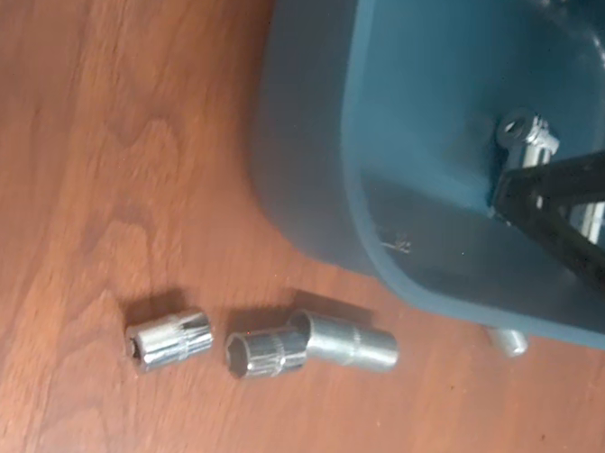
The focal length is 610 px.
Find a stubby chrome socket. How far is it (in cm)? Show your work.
Position in the image: (177, 336)
Endpoints: (130, 351), (211, 328)
Apparent size = √((211 − 130)² + (351 − 328)²) = 84 px
Real size ≈ 2.8 cm
Depth = focal length × real size ÷ apparent size = 610 × 2.8 ÷ 84 = 20.3 cm
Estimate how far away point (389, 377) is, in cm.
27.1
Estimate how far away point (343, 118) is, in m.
0.16
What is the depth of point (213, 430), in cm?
22.6
